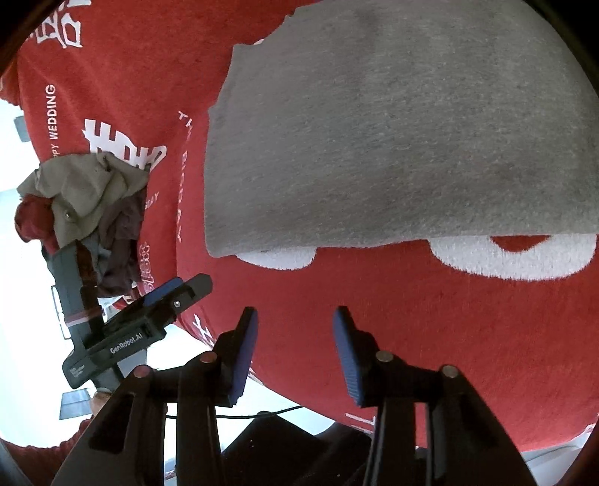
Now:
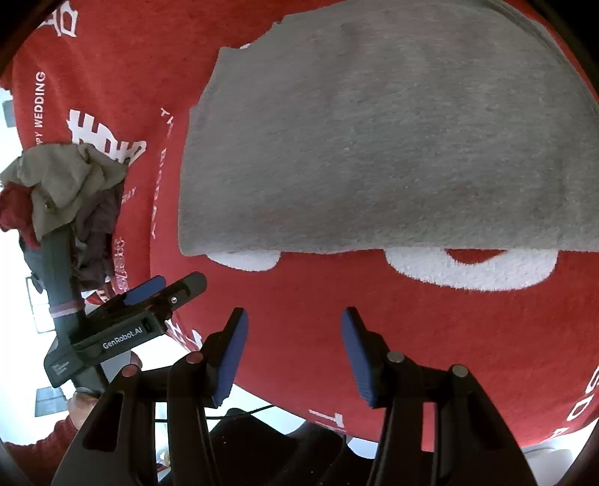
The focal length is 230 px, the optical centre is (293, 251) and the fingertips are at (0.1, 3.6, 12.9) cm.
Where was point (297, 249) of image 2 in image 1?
[335, 244]
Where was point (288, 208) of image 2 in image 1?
[321, 201]
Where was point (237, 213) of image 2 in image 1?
[266, 210]
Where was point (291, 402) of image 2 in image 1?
[321, 403]
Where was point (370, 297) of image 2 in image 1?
[413, 292]
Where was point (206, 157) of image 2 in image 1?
[228, 155]
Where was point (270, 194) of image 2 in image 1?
[301, 187]
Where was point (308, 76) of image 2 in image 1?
[328, 64]
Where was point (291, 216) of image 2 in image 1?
[325, 210]
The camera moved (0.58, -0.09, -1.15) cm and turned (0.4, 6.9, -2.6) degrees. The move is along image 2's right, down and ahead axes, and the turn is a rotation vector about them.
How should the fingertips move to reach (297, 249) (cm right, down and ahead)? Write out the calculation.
Match in image 1: (335, 244)
Lens distortion: small
Corrected for the turn = (335, 244) rotated by (-0.4, -6.9, 2.6) degrees = (307, 247)
Shift in x = 307 − 297 = 10 px
Pixels from centre = 307 − 293 = 14 px
Depth = (focal length × move right − pixels from centre × move ahead) ÷ shift = (230 × 0.58 − 14 × (-1.15)) ÷ 10 = (133.4 − (-16.1)) ÷ 10 = 149.5 ÷ 10 = 14.9 cm
Right of the camera = (x − centre x) × depth ÷ focal length = (297 − 293) × 14.9 ÷ 230 = 0.3 cm
Down from the camera = (y − centre y) × depth ÷ focal length = (249 − 251) × 14.9 ÷ 230 = -0.1 cm
From the fingertips = (right, down, depth) − fingertips = (0.3, -0.1, 14.9) − (0.1, 3.6, 12.9) = (0.2, -3.7, 2.0) cm
Between the fingers? no
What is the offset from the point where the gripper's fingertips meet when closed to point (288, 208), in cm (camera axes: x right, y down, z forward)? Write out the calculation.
Match in image 1: (321, 201)
Lens distortion: small
Corrected for the turn = (321, 201) rotated by (-0.4, -6.9, 2.6) degrees = (295, 204)
Shift in x = 295 − 288 = 7 px, too small to triangulate
Depth ≈ 15.4 cm
Right of the camera = (x − centre x) × depth ÷ focal length = (288 − 293) × 15.4 ÷ 230 = -0.3 cm
Down from the camera = (y − centre y) × depth ÷ focal length = (208 − 251) × 15.4 ÷ 230 = -2.9 cm
From the fingertips = (right, down, depth) − fingertips = (-0.3, -2.9, 15.4) − (0.1, 3.6, 12.9) = (-0.4, -6.5, 2.5) cm
Between the fingers? no
